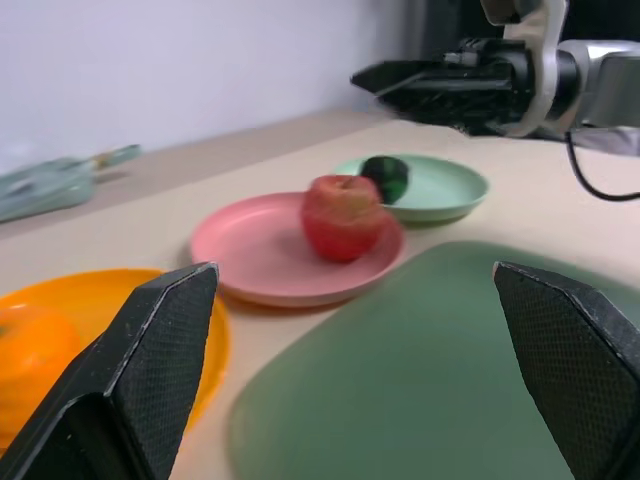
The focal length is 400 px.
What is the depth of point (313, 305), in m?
0.296
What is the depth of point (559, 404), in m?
0.075
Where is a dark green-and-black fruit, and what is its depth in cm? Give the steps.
Location: (385, 177)
Opposite edges: (372, 157), (404, 194)
Size in the image = √((404 - 372)² + (194 - 157)²) = 49 px
Physical size ≈ 5.6 cm
Depth = focal length × physical size / size in the image = 400 × 5.6 / 49 = 45.7 cm
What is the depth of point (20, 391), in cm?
18.6
